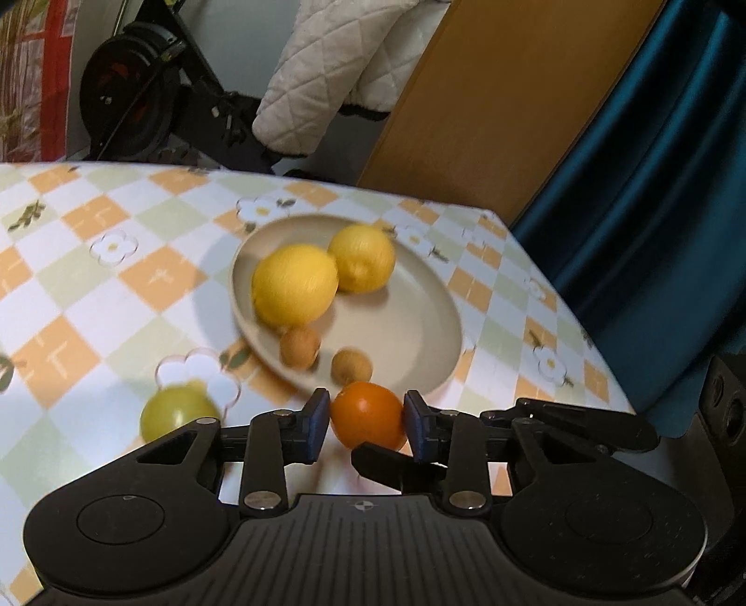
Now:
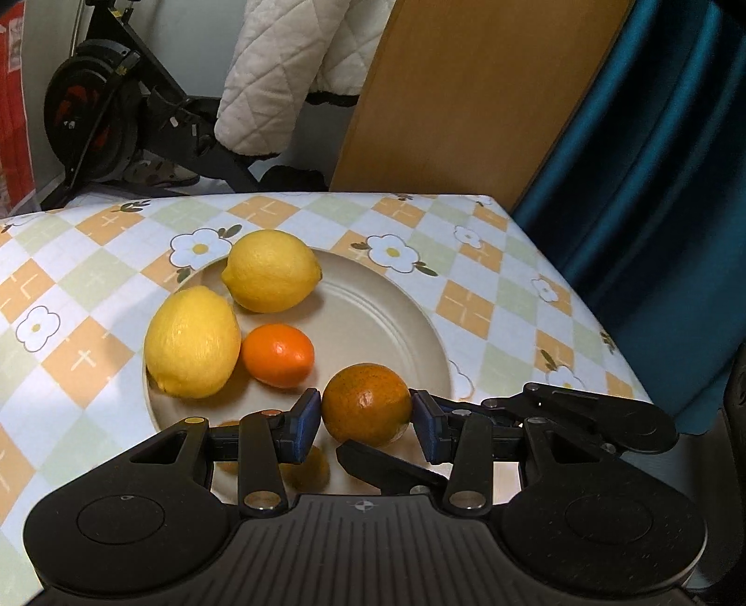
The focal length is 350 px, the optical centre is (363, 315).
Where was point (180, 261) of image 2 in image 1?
[247, 218]
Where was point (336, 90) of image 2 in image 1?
[368, 105]
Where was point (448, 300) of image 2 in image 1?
[457, 281]
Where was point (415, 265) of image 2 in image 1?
[431, 252]
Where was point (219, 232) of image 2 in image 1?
[278, 202]
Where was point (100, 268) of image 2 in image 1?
[175, 211]
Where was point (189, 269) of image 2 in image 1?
[255, 224]
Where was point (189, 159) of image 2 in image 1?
[217, 150]
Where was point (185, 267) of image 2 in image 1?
[251, 223]
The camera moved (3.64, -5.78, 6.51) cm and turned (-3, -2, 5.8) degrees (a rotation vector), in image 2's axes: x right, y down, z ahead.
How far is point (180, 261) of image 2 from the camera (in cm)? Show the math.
Match in image 1: (247, 218)
Lens distortion: too large to triangulate
Depth by eye ≈ 25.7 cm
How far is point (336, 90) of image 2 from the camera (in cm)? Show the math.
Match in image 1: (368, 105)
Lens distortion: too large to triangulate
Depth by eye ≈ 58.3 cm
